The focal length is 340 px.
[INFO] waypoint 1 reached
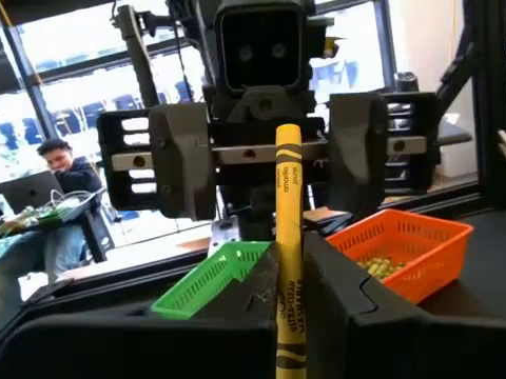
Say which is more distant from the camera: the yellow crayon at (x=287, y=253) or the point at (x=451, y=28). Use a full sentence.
Depth comparison of the yellow crayon at (x=287, y=253) and the point at (x=451, y=28): the farther is the point at (x=451, y=28).

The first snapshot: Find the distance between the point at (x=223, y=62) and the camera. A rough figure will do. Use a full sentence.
Along the camera's viewing axis, the point at (x=223, y=62) is 7 inches out.

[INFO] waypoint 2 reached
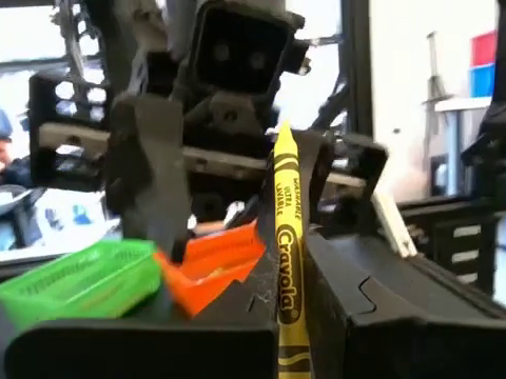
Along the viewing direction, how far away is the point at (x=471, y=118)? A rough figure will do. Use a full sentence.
In camera coordinates, the point at (x=471, y=118) has a depth of 106 inches.

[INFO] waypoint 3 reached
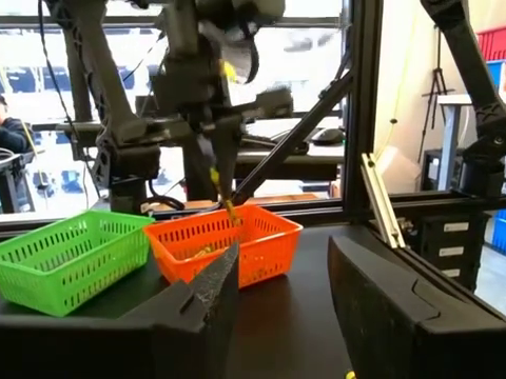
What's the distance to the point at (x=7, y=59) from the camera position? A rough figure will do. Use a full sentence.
Along the camera's viewing axis, the point at (x=7, y=59) is 106 inches out.

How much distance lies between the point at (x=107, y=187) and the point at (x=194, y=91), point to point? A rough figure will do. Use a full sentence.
The straight-line distance between the point at (x=107, y=187) and the point at (x=194, y=91) is 10 inches.

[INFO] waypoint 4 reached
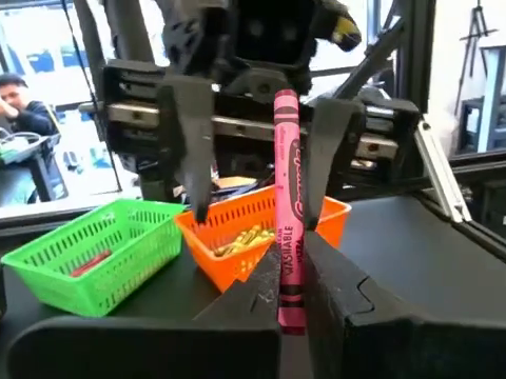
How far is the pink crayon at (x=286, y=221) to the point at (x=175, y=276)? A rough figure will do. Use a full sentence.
The straight-line distance between the pink crayon at (x=286, y=221) and the point at (x=175, y=276) is 11 inches.

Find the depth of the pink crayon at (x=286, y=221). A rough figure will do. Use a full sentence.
From where the picture was taken, the pink crayon at (x=286, y=221) is about 4 inches away.

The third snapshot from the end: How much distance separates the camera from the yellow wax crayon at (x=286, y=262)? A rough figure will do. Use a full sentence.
The depth at the yellow wax crayon at (x=286, y=262) is 4 inches.

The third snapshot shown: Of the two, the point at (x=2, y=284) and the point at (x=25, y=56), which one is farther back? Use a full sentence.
In terms of distance to the camera, between the point at (x=2, y=284) and the point at (x=25, y=56) the larger belongs to the point at (x=25, y=56).

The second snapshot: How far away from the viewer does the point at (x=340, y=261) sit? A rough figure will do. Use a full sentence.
In camera coordinates, the point at (x=340, y=261) has a depth of 3 inches.

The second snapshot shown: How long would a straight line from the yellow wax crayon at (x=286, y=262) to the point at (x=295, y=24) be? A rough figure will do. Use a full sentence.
The straight-line distance between the yellow wax crayon at (x=286, y=262) and the point at (x=295, y=24) is 5 inches.

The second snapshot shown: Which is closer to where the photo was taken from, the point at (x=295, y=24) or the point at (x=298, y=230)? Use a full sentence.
Depth-wise, of the point at (x=295, y=24) and the point at (x=298, y=230), the nearer is the point at (x=298, y=230).

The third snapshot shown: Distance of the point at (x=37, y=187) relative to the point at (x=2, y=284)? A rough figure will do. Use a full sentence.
Measured point to point, the point at (x=2, y=284) and the point at (x=37, y=187) are 88 inches apart.

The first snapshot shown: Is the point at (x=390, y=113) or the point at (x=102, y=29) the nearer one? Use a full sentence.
The point at (x=390, y=113) and the point at (x=102, y=29) differ in depth, and the closer of them is the point at (x=390, y=113).

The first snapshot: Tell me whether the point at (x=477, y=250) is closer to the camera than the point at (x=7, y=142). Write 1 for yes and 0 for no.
1

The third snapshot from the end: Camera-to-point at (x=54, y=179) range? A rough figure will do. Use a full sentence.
The camera is separated from the point at (x=54, y=179) by 7 inches.

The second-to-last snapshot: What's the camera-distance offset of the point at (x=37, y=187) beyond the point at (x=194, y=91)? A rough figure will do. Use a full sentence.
Relative to the point at (x=194, y=91), the point at (x=37, y=187) is further back by 75 inches.

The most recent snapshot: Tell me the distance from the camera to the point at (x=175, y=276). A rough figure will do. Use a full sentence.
The range from the camera to the point at (x=175, y=276) is 14 inches.

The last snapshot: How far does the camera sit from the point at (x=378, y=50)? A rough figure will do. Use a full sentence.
The camera is separated from the point at (x=378, y=50) by 17 inches.

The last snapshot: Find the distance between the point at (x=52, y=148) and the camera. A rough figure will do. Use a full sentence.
In camera coordinates, the point at (x=52, y=148) has a depth of 77 inches.

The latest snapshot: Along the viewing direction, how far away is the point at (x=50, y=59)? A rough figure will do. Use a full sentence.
Measured from the camera, the point at (x=50, y=59) is 108 inches away.

